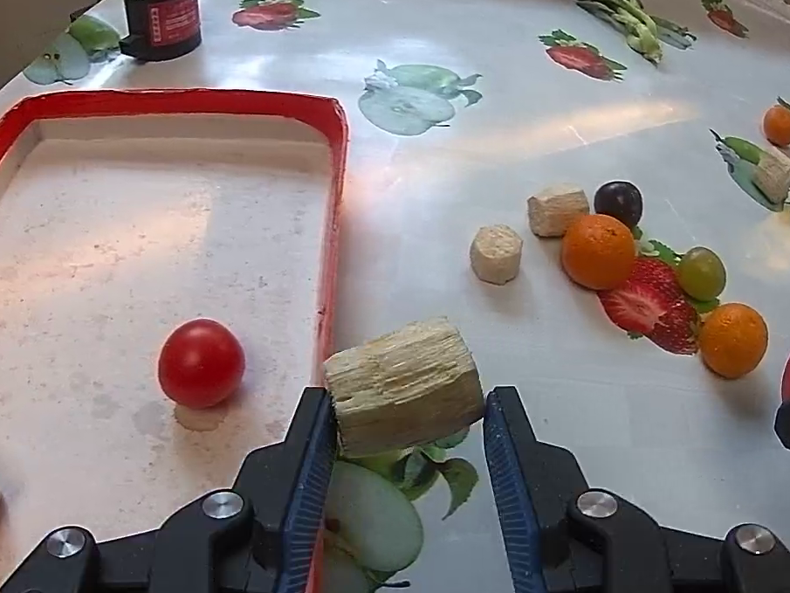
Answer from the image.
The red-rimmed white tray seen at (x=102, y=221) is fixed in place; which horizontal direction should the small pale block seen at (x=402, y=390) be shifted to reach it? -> Left.
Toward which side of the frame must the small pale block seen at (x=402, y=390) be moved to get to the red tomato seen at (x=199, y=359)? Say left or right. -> Left.
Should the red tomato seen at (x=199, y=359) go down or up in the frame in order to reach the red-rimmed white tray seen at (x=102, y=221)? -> Up.
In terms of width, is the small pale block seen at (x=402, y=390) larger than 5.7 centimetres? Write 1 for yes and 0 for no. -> 0
